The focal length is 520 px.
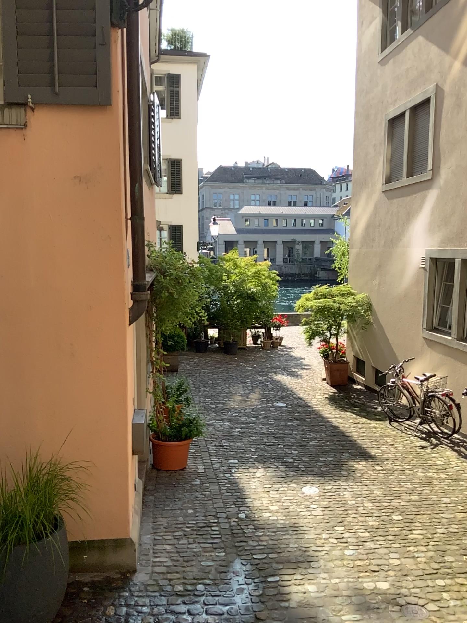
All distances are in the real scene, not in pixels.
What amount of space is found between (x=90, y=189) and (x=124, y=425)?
5.95 feet

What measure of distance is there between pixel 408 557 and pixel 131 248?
11.2 ft

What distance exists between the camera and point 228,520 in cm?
486

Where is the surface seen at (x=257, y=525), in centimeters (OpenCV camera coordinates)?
(22, 200, 478)

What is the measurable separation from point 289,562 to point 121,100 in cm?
385

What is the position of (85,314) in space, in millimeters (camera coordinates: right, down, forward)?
(-1110, 32, 3834)

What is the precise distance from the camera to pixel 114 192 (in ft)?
12.3

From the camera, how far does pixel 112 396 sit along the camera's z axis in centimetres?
394

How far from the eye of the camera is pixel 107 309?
3.86 m

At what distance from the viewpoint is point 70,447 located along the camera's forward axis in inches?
155

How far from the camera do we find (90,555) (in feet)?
13.2

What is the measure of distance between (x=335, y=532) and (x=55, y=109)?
419cm

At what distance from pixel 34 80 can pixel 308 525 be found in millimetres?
4328

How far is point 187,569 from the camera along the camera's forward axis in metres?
4.10

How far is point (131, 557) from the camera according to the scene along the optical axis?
13.4 feet

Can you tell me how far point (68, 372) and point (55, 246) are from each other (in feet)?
3.10

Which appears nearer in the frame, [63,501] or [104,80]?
[104,80]

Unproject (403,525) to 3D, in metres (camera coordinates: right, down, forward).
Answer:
(1.58, 2.01, 4.81)

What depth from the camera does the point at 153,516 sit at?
4895mm
